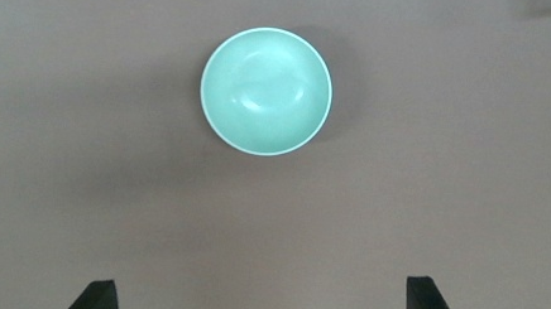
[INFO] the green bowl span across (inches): 5.5
